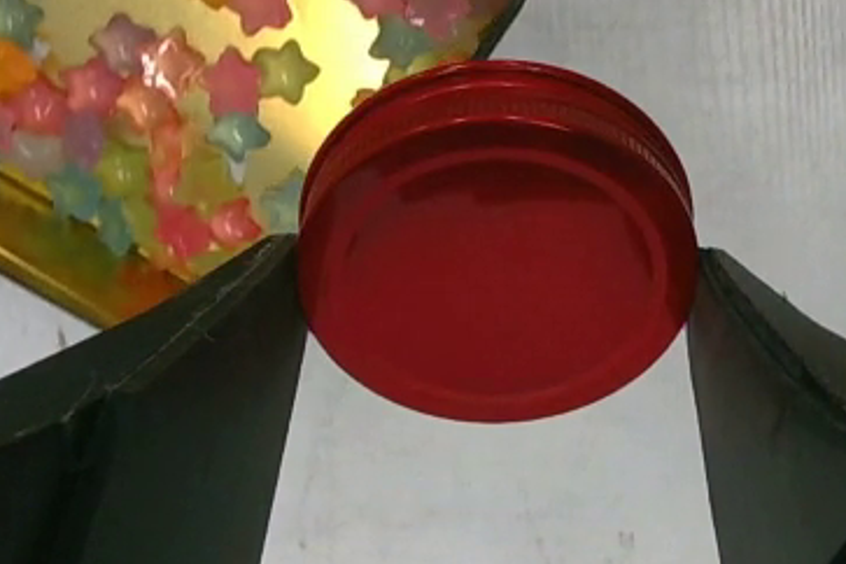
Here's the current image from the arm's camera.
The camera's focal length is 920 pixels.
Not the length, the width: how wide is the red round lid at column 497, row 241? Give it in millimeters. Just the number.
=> 59
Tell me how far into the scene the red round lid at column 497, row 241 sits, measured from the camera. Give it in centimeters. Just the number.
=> 13.5
